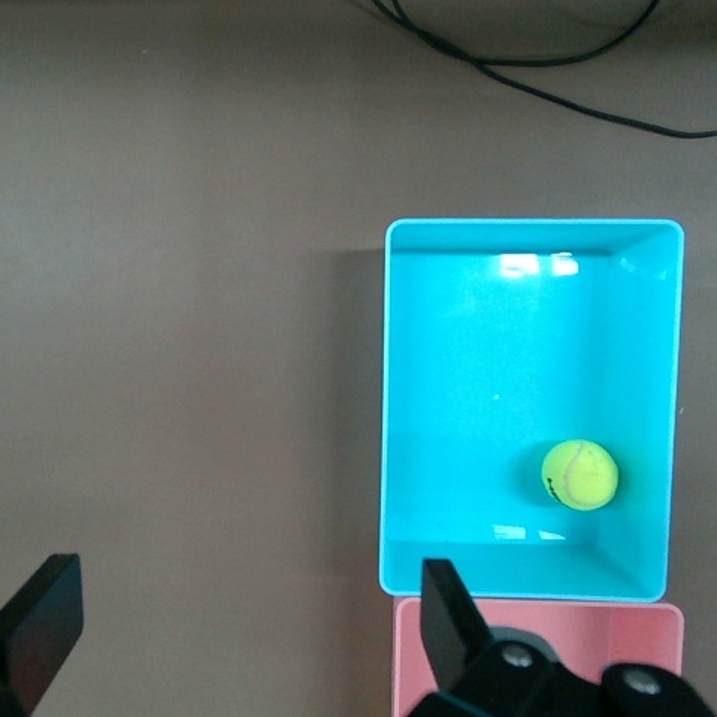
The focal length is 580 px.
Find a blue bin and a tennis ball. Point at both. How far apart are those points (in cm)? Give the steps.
Blue bin: pixel (532, 329), depth ≈ 57.8 cm
Tennis ball: pixel (581, 477), depth ≈ 52.4 cm
Difference in the image plane ≈ 14.0 cm
Depth difference = 57.8 - 52.4 = 5.4 cm
Total distance = sqrt(difference in the image plane^2 + depth difference^2) = sqrt(14.0^2 + 5.4^2) = 15.0 cm
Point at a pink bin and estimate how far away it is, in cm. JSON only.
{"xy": [595, 635], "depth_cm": 58.9}
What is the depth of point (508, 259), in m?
0.576
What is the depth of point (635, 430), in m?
0.527
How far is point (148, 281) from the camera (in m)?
0.597
